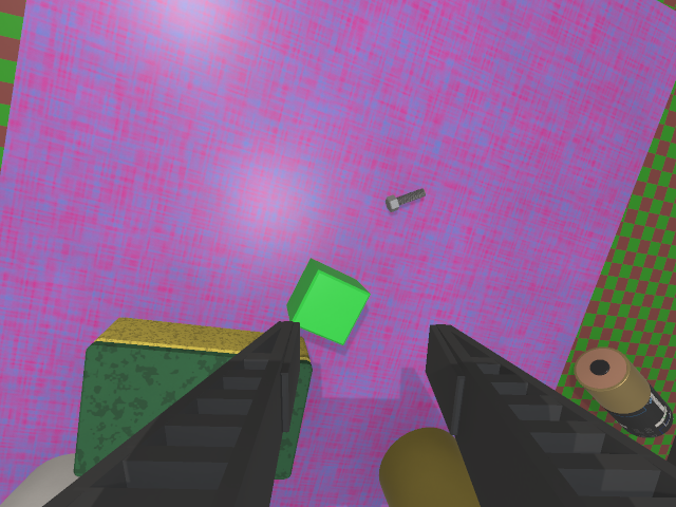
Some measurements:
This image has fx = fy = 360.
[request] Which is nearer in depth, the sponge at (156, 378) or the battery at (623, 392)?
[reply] sponge
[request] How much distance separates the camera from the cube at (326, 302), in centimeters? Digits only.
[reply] 17.5
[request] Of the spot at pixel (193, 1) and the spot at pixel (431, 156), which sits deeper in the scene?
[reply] spot at pixel (431, 156)
